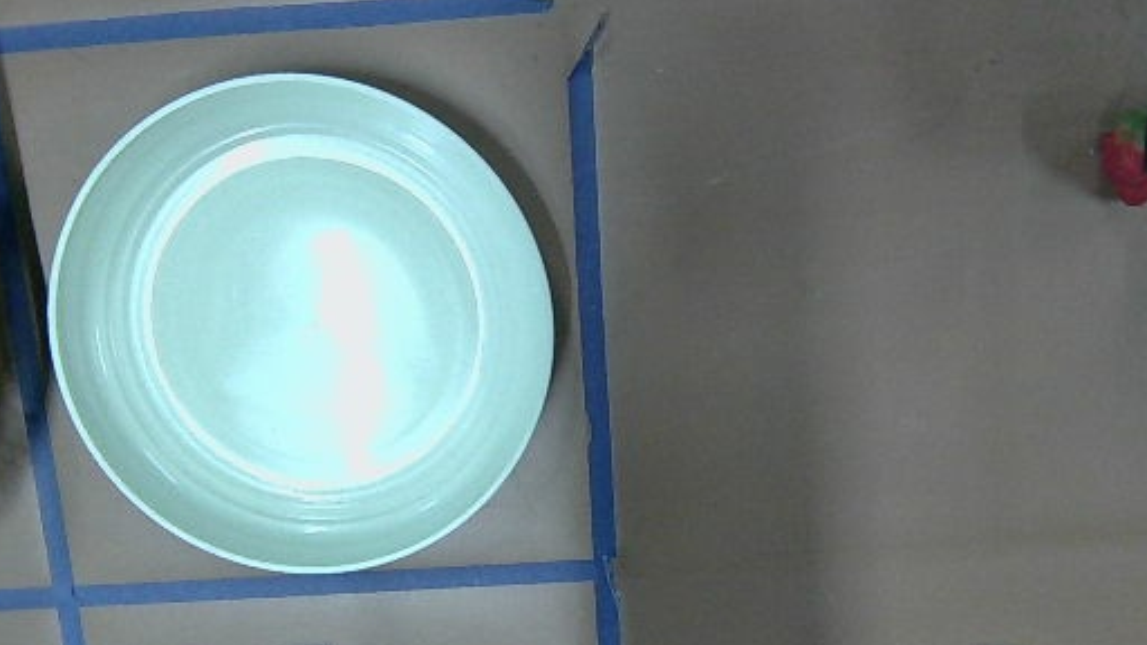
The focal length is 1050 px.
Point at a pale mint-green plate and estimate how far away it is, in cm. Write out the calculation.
Location: (301, 305)
Edges: (50, 322), (552, 322)
Apparent size = 552 - 50 = 502 px
Physical size: about 19.4 cm
Depth = focal length * physical size / apparent size = 1050 * 19.4 / 502 = 40.6 cm
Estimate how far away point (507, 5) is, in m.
0.40
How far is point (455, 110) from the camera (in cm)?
41.1
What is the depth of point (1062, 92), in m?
0.41
